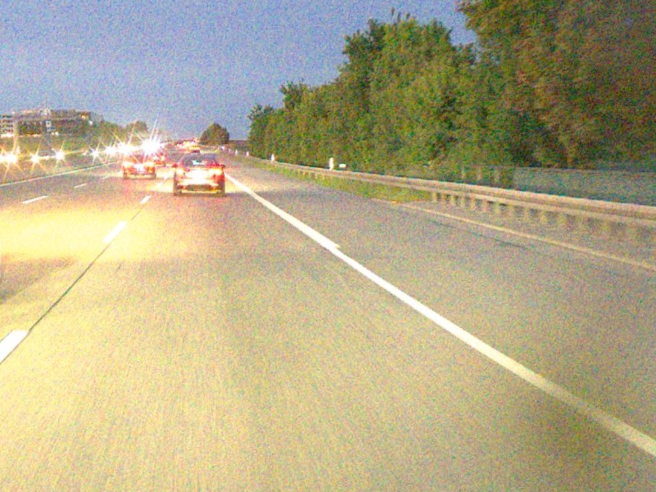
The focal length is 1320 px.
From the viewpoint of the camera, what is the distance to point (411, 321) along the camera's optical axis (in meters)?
12.4

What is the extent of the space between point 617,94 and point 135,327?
29.3m

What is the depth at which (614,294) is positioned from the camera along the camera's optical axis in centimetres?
1498

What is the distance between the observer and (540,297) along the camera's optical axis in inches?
572

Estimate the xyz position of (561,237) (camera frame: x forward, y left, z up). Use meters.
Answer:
(22.84, -3.94, 0.15)

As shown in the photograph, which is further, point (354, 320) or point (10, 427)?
point (354, 320)

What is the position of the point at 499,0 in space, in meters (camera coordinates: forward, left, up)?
(41.29, -5.33, 7.31)

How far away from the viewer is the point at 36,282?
15533 millimetres

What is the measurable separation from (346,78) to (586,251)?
5959 cm

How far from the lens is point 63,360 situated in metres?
9.74

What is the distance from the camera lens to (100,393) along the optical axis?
8312 millimetres

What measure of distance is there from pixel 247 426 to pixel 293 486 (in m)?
1.27

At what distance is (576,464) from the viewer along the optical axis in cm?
673

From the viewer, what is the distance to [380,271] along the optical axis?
17449 mm

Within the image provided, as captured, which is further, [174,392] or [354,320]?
[354,320]

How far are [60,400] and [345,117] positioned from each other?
2816 inches

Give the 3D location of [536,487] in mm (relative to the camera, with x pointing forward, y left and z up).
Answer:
(6283, -959, -1057)

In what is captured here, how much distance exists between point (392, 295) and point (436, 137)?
41987 mm

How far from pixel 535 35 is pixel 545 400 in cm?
3319

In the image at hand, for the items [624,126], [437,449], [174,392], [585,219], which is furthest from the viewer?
[624,126]

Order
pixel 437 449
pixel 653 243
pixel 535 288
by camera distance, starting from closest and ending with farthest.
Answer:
pixel 437 449 < pixel 535 288 < pixel 653 243

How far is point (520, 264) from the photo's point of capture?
1881cm

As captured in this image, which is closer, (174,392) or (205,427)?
(205,427)
